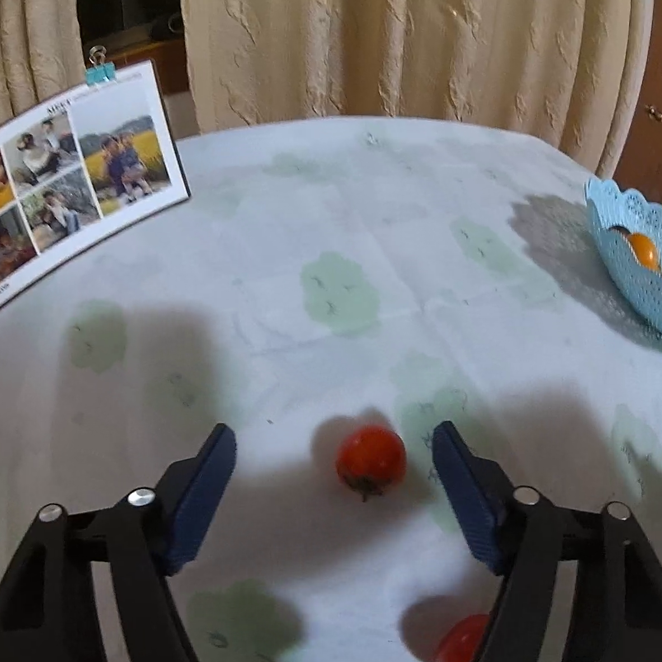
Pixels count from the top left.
1. which direction in depth does the photo booklet travel to get to the small red tomato seen at (370,464): farther from the camera or closer to it?
closer
2. If we moved the photo booklet instead of the camera, which way sideways would it need to go to be horizontally centred in the photo?
right
3. Is the photo booklet found to the left or right of the small red tomato seen at (370,464) in this wrist-cam image?
left
